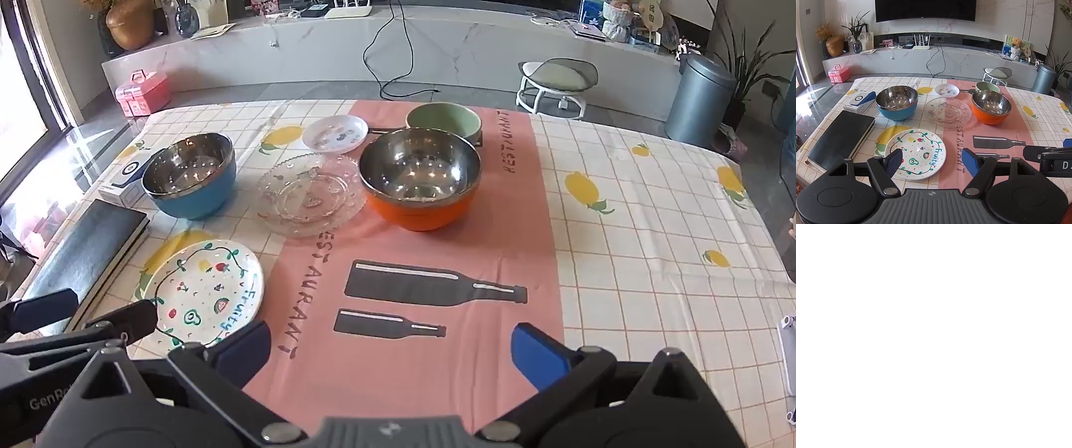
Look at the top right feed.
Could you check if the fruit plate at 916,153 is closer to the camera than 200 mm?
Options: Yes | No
No
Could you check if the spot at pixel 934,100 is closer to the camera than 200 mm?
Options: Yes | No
No
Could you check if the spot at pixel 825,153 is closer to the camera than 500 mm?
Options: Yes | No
Yes
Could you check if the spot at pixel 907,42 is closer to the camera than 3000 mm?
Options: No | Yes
Yes
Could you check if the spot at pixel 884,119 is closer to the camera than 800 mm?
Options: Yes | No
Yes
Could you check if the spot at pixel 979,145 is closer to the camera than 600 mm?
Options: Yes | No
Yes
